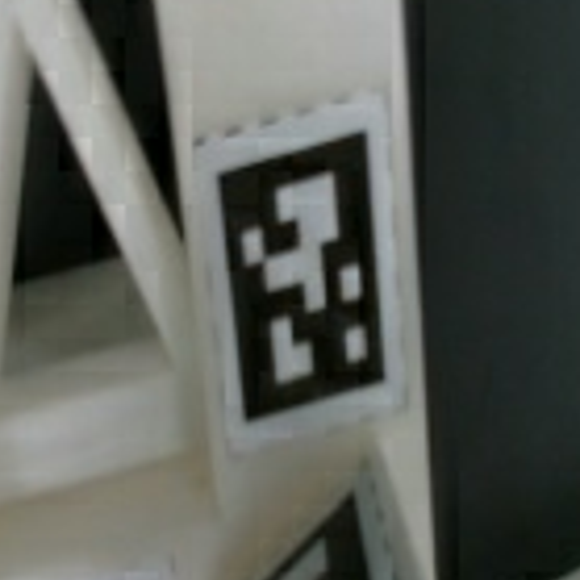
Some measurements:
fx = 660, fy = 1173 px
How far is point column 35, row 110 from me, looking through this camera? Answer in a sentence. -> Point column 35, row 110 sits about 0.181 metres away.
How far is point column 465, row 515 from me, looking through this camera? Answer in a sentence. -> Point column 465, row 515 sits about 0.209 metres away.
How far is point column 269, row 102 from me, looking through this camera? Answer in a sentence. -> Point column 269, row 102 sits about 0.088 metres away.
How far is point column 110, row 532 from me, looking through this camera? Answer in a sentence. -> Point column 110, row 532 sits about 0.098 metres away.
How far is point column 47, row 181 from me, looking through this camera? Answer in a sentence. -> Point column 47, row 181 sits about 0.184 metres away.
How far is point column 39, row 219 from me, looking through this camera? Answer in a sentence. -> Point column 39, row 219 sits about 0.185 metres away.
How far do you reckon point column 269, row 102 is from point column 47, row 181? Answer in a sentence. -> My estimate is 0.115 metres.
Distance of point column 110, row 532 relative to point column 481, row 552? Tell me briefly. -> 0.147 metres
